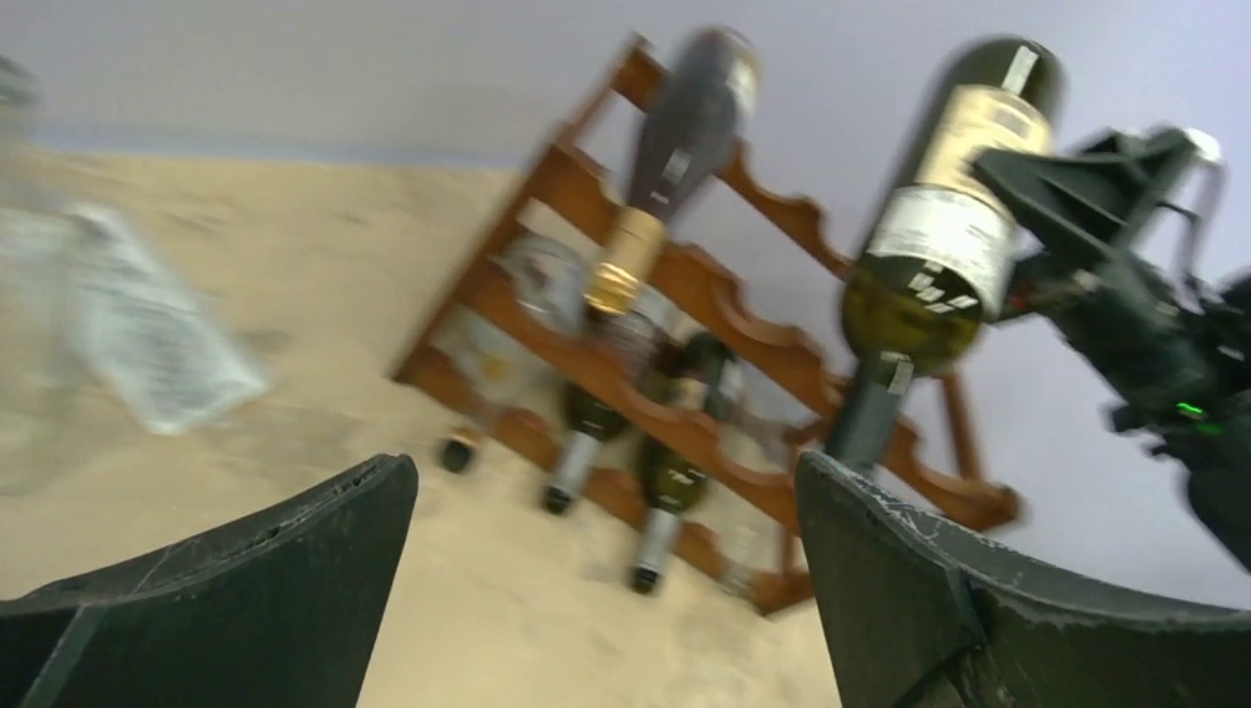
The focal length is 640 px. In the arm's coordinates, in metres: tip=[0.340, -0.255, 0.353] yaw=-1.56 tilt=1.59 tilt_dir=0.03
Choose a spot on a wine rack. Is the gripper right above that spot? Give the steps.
Wine rack: pixel (692, 279)
Going straight down, the gripper lands: below the picture
Error right in the picture ~ 0.110 m
Error up in the picture ~ 0.229 m
Picture right, in the arm's axes = (cos(yaw), sin(yaw)) = (cos(-1.56), sin(-1.56)) = (0.011, -1.000)
Picture up, in the arm's axes = (-sin(yaw), cos(yaw)) = (1.000, 0.011)
Move = error right * picture right + error up * picture up = 0.110 * (0.011, -1.000) + 0.229 * (1.000, 0.011) = (0.230, -0.107) m
New position = tip + move = (0.340, -0.255) + (0.230, -0.107) = (0.570, -0.362) m
Length of the move = sqrt(0.230**2 + (-0.107)**2) = 0.254 m
Lined up (within 0.02 m)? 0.254 >= 0.02, so no
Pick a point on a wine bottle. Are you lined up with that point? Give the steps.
Wine bottle: pixel (701, 103)
Going straight down, the gripper lands: below the picture
Error right in the picture ~ 0.081 m
Error up in the picture ~ 0.338 m
Picture right, in the arm's axes = (cos(yaw), sin(yaw)) = (cos(-1.56), sin(-1.56)) = (0.011, -1.000)
Picture up, in the arm's axes = (-sin(yaw), cos(yaw)) = (1.000, 0.011)
Move = error right * picture right + error up * picture up = 0.081 * (0.011, -1.000) + 0.338 * (1.000, 0.011) = (0.339, -0.077) m
New position = tip + move = (0.340, -0.255) + (0.339, -0.077) = (0.679, -0.332) m
Length of the move = sqrt(0.339**2 + (-0.077)**2) = 0.348 m
Lined up (within 0.02 m)? 0.348 >= 0.02, so no
